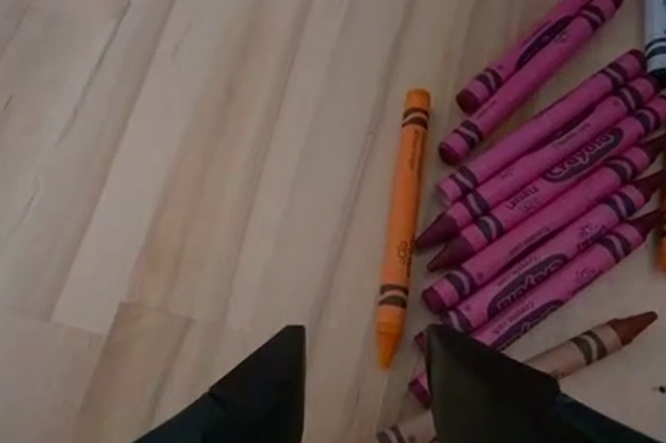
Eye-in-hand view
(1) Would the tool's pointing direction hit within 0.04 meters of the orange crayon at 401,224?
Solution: Yes.
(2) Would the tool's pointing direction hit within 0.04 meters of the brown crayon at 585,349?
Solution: No.
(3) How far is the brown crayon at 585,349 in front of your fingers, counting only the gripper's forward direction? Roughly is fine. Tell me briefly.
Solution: It's 0.03 meters.
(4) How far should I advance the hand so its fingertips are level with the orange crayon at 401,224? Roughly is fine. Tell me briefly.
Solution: 0.06 meters forward.
